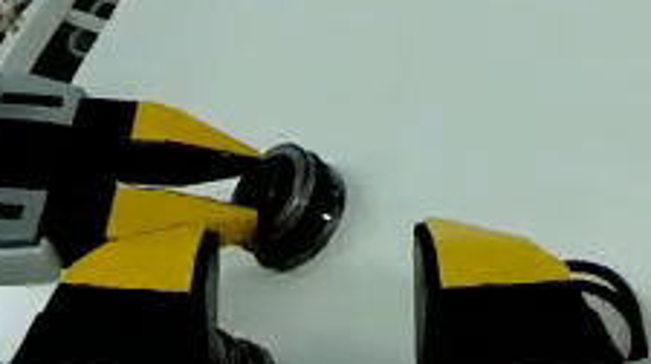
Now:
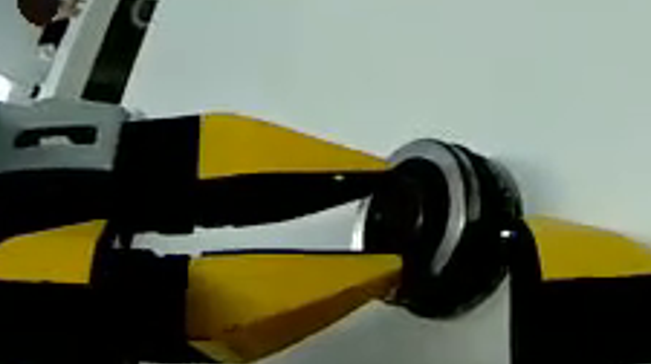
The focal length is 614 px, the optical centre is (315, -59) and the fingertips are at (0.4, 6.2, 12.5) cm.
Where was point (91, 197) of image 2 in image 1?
[52, 142]
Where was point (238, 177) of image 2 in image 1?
[159, 142]
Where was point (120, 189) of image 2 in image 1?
[73, 139]
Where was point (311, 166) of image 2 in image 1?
[208, 144]
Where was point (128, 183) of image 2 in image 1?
[80, 136]
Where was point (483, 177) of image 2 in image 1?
[321, 176]
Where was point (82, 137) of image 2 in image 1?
[51, 102]
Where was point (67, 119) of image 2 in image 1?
[40, 90]
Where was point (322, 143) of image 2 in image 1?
[218, 133]
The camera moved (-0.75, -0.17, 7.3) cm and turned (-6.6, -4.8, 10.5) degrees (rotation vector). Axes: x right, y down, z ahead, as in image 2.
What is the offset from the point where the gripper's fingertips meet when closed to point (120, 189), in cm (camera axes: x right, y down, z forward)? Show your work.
Match in image 1: (73, 139)
Lens distortion: too large to triangulate
Depth ≈ 13.9 cm
Right of the camera ≈ -4.9 cm
Down from the camera ≈ 6.2 cm
From the fingertips = (right, down, depth) - fingertips = (-4.9, 6.2, 13.9) - (0.4, 6.2, 12.5) = (-5.3, 0.0, 1.4) cm
If I closed now, would that point be between the fingertips? no
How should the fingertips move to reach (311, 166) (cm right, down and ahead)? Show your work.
Match in image 1: (208, 144)
Lens distortion: too large to triangulate
Depth ≈ 14.1 cm
Right of the camera ≈ -0.1 cm
Down from the camera ≈ 5.4 cm
From the fingertips = (right, down, depth) - fingertips = (-0.1, 5.4, 14.1) - (0.4, 6.2, 12.5) = (-0.5, -0.8, 1.6) cm
If I closed now, would that point be between the fingertips? no
